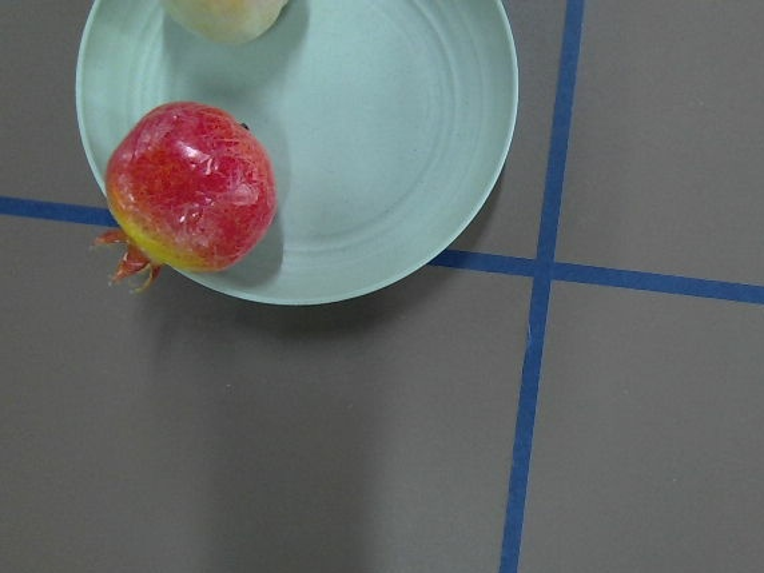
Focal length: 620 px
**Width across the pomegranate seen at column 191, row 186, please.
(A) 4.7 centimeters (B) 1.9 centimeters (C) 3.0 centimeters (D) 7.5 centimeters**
(D)

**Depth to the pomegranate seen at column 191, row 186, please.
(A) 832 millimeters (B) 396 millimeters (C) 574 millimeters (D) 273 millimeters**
(D)

